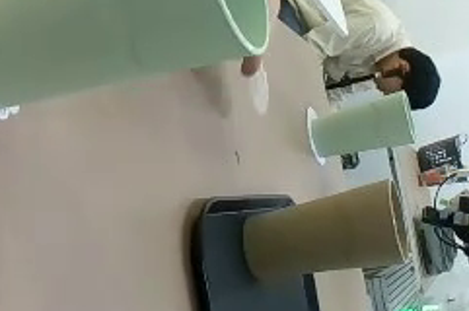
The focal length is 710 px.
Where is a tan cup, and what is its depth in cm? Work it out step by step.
Location: (353, 228)
Opposite edges: (245, 258), (402, 219)
Size in pixels = sqrt((402 - 245)^2 + (258 - 219)^2) = 162 px
True size: about 16.3 cm
Distance = focal length * true size / size in pixels = 710 * 16.3 / 162 = 71.4 cm
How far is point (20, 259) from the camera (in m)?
0.387
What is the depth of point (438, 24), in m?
3.557
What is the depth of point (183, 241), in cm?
59.1
